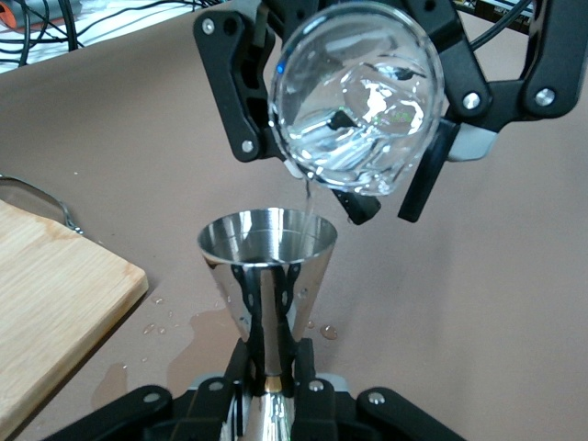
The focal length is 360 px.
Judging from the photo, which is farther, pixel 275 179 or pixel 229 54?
pixel 275 179

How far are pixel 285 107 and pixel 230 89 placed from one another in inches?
1.47

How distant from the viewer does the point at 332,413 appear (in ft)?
0.328

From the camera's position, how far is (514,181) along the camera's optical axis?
16.55 inches

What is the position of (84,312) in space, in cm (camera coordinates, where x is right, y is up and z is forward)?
(-12.3, -5.1, 20.5)

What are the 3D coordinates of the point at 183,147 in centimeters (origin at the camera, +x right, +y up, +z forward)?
(-11.2, 7.5, 34.9)

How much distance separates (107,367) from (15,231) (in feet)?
0.361

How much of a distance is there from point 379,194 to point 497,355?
0.671 ft

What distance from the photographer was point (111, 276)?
22.3cm

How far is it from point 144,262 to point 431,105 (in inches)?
8.53

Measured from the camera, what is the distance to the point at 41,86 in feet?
1.214

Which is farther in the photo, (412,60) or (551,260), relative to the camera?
(551,260)

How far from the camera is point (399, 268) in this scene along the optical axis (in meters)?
0.297

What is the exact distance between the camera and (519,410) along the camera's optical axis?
9.25 inches

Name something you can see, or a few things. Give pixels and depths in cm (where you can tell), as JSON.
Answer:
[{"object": "small clear glass cup", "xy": [358, 96]}, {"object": "silver jigger", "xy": [267, 277], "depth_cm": 10.3}]

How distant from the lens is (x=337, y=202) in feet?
1.106

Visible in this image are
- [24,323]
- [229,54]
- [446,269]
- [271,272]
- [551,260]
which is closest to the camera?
[271,272]

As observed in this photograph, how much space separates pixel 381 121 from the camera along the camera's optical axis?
124 mm
